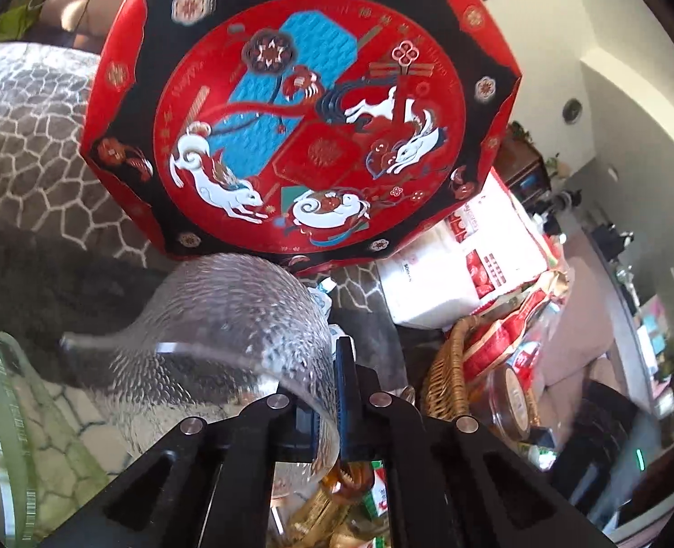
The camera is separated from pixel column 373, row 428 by 3 inches.
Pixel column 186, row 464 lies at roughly 2 inches from the camera.
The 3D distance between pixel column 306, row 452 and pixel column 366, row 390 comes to 1 inch.
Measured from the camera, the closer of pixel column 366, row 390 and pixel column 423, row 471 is pixel column 423, row 471.
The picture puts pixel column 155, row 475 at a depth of 2 inches.
